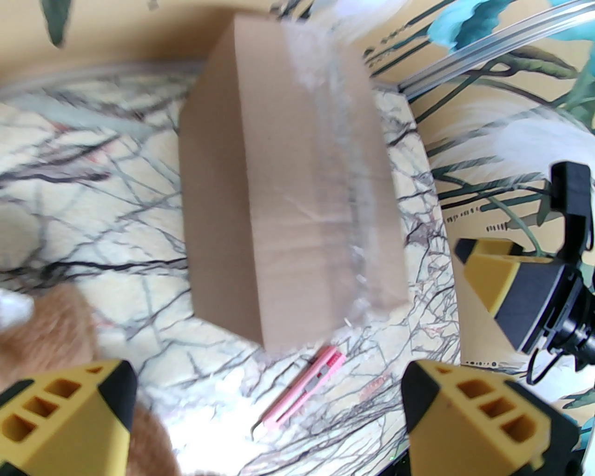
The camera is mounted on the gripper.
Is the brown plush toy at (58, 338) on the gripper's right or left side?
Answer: left
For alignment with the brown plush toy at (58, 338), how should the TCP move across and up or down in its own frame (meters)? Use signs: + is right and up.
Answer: (-0.121, -0.043)
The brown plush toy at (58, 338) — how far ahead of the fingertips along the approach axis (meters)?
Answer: 0.043
